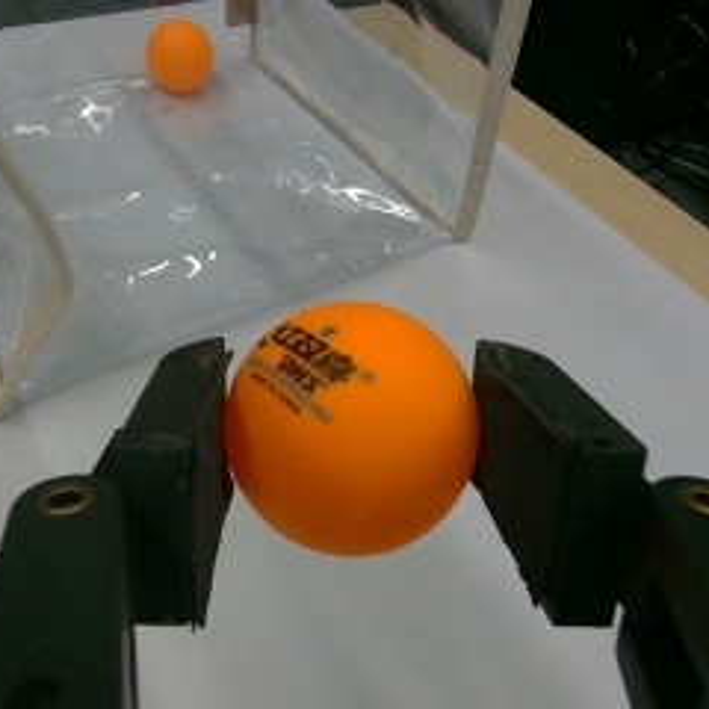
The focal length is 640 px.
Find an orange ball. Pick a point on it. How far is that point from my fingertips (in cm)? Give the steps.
Where the fingertips would meet: pixel (348, 391), depth ≈ 11.2 cm
Orange ball: pixel (353, 406), depth ≈ 7.1 cm
Forward = object depth - fingertip depth = 7.1 - 11.2 = -4.1 cm
Right of the fingertips ≈ -0.3 cm
Down from the fingertips ≈ -0.1 cm
Total distance = sqrt(forward^2 + right^2 + down^2) = sqrt((-4.1)^2 + (-0.3)^2 + (-0.1)^2) = 4.1 cm
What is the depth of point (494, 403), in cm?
8.4
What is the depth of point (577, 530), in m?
0.069
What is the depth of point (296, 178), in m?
0.355
